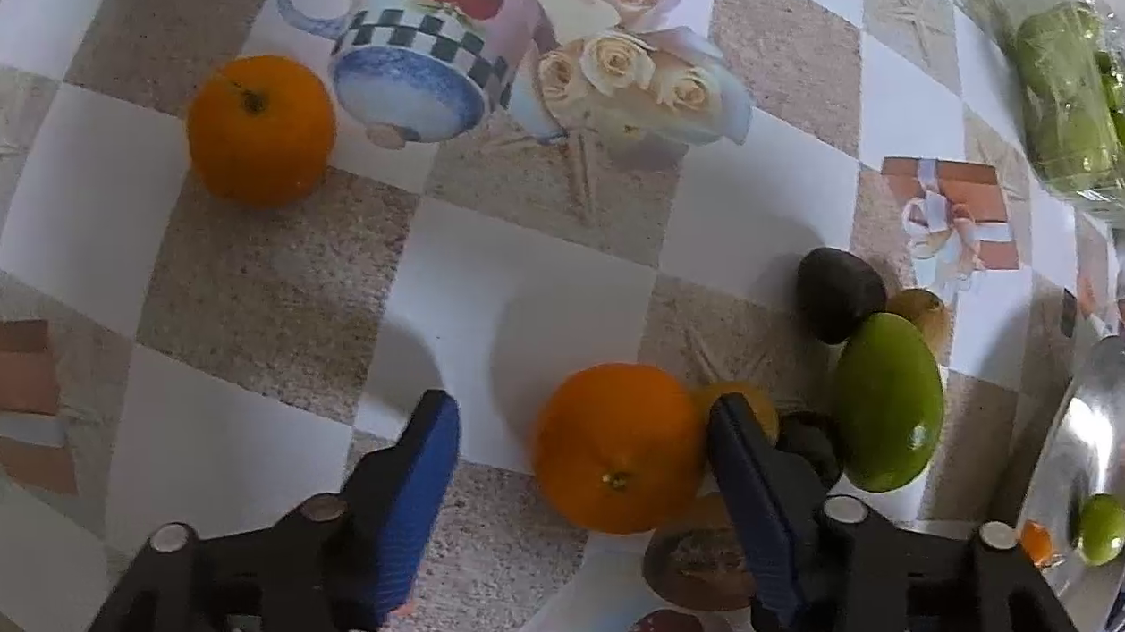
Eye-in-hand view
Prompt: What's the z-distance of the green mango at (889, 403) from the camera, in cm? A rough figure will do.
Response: ~13 centimetres

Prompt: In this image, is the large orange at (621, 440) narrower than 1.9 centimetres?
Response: No

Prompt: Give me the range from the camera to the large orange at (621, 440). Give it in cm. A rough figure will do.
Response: ~11 centimetres

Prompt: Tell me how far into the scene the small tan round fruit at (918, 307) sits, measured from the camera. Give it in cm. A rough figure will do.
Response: ~15 centimetres

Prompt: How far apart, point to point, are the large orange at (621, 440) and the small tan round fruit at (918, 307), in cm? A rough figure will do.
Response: ~11 centimetres

